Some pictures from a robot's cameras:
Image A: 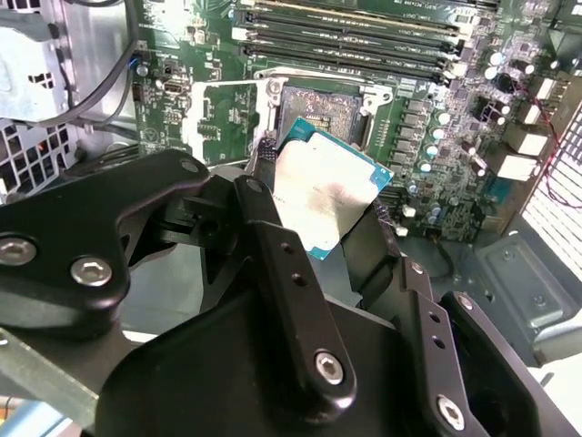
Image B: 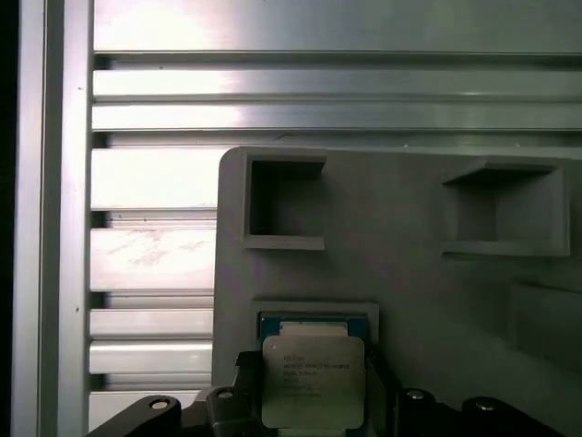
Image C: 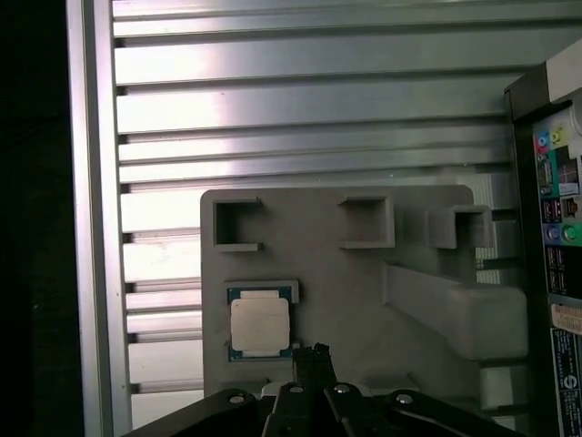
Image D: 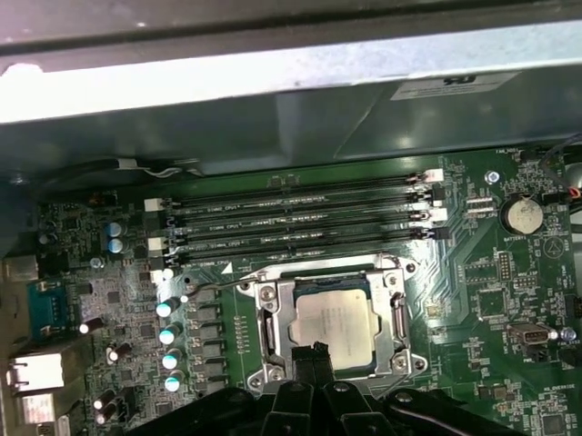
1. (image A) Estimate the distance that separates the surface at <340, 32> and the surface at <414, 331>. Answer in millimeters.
220 millimeters
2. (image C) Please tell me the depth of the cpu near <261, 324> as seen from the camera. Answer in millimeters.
265 millimeters
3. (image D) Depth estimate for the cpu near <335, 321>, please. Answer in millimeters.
197 millimeters
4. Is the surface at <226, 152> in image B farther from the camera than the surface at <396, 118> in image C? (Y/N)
N
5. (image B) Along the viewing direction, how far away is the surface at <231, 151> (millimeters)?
178 millimeters
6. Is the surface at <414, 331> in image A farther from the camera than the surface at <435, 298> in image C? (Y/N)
N
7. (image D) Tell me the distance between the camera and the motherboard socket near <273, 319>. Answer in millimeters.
198 millimeters
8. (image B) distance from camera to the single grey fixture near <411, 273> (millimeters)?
175 millimeters
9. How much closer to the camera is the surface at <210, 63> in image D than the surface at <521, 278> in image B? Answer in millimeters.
122 millimeters
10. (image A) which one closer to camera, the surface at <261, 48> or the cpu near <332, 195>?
The cpu near <332, 195>
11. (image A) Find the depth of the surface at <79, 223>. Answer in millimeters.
69 millimeters
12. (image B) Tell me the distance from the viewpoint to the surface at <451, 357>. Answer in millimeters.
174 millimeters
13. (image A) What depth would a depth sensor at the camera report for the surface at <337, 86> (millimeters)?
263 millimeters
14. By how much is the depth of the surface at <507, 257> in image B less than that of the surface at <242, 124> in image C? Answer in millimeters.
116 millimeters
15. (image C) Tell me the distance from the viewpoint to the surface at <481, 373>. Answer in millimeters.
289 millimeters
